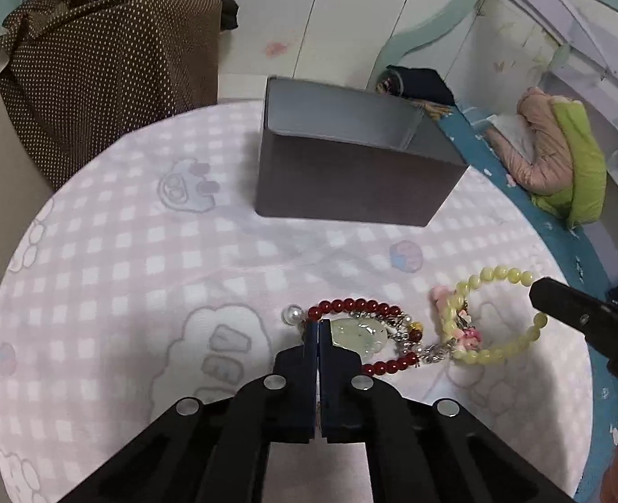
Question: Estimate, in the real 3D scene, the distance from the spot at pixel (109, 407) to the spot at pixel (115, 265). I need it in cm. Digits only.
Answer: 8.7

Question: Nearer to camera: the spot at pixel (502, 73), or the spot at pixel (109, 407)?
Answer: spot at pixel (109, 407)

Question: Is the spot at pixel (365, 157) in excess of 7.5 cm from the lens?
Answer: yes

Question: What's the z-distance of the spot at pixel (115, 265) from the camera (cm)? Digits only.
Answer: 14.5

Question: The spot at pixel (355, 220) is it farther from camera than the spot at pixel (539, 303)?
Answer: yes

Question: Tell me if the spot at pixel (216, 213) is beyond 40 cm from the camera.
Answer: no

